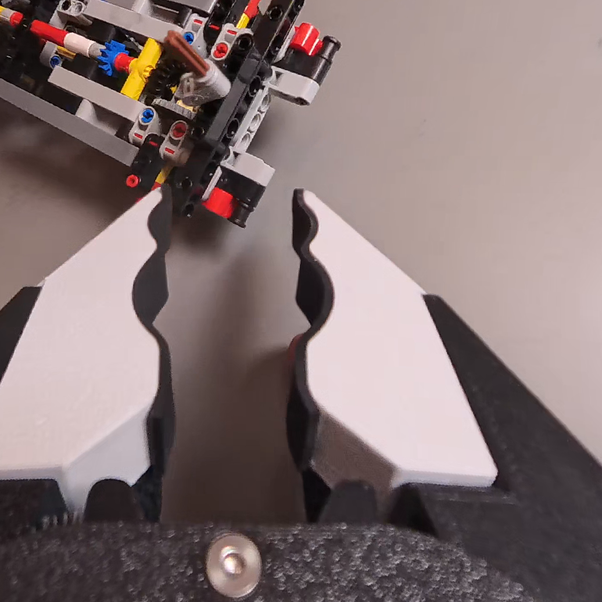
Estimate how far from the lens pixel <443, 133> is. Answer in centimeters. Pixel <443, 133> appears at a camera distance of 17.7 centimeters.
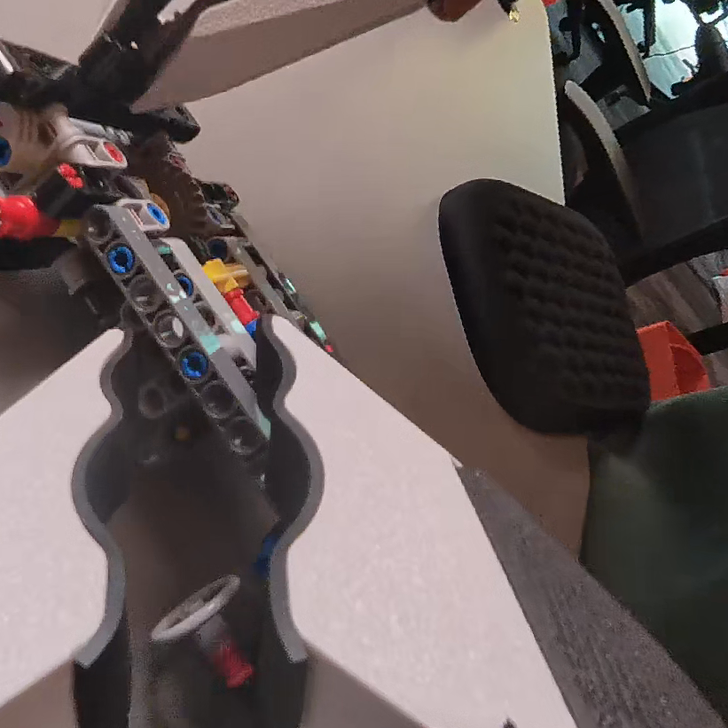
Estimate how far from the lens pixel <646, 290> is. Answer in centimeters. Pixel <646, 290> appears at a camera distance of 320.4 centimeters.
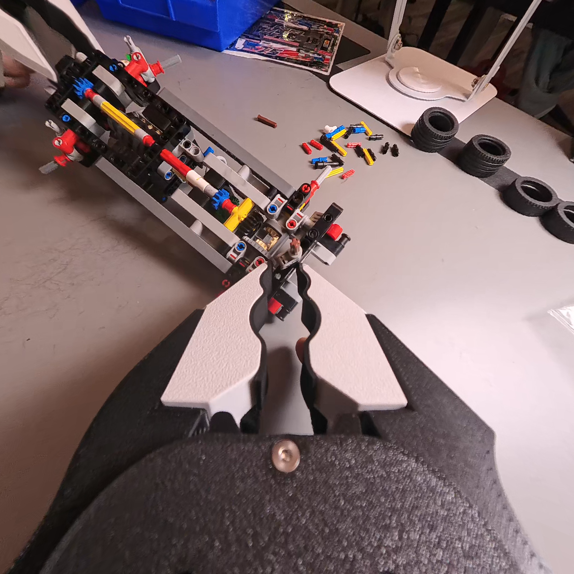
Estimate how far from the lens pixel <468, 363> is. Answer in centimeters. Pixel <468, 363> appears at a camera distance of 16.8 centimeters.
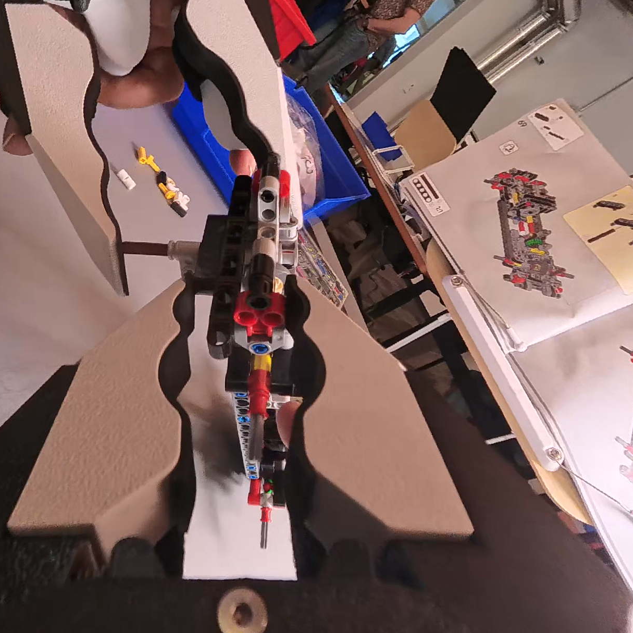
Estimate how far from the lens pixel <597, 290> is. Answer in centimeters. Pixel <597, 290> appears at a camera distance of 47.1 centimeters.
